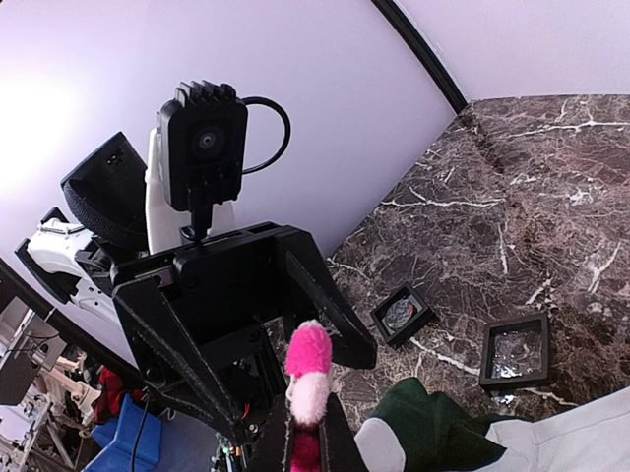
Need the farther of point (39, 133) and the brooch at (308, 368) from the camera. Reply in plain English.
Point (39, 133) is deeper.

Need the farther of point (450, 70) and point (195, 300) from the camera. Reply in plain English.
Point (450, 70) is deeper.

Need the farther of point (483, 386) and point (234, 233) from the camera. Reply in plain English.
Point (483, 386) is deeper.

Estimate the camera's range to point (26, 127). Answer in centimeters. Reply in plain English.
The camera is 48.7 cm from point (26, 127).

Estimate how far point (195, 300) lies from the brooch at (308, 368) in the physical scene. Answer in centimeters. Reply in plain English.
About 9.2 cm apart.

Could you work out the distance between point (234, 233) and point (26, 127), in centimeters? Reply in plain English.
I get 63.8 cm.

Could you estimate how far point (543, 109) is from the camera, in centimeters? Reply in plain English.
Around 47.6 cm.

